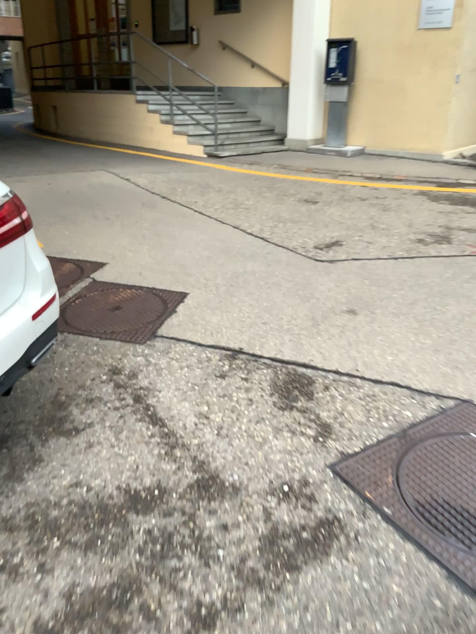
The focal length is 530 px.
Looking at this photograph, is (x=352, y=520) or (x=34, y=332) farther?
(x=34, y=332)

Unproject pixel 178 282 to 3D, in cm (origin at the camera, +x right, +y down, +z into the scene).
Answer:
(-40, -19, 364)

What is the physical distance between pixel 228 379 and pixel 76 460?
83 centimetres

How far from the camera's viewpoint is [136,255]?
13.5ft

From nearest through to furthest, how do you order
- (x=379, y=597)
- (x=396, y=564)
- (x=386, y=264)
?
(x=379, y=597)
(x=396, y=564)
(x=386, y=264)

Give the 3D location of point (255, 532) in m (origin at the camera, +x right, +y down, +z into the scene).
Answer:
(0.06, 0.72, 1.72)

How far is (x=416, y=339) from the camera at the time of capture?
9.67 feet

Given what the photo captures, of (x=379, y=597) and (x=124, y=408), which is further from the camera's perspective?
(x=124, y=408)

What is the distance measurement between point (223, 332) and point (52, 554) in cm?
158

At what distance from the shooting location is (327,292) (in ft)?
11.7

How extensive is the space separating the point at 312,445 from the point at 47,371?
1.35 m

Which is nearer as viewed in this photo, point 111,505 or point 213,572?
point 213,572

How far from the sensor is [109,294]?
3416mm

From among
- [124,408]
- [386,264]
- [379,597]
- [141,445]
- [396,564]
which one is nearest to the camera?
[379,597]

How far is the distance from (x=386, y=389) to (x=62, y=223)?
134 inches

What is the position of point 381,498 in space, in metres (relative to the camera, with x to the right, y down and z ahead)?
(0.51, 0.66, 1.87)

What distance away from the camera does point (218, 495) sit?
1866 mm

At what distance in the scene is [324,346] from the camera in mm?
2852

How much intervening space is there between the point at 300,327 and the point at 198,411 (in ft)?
3.19

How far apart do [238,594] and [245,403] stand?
3.13 feet

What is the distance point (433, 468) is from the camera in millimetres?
2016

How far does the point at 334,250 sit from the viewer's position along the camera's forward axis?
4.36m

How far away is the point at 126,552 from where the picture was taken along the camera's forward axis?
5.39 feet
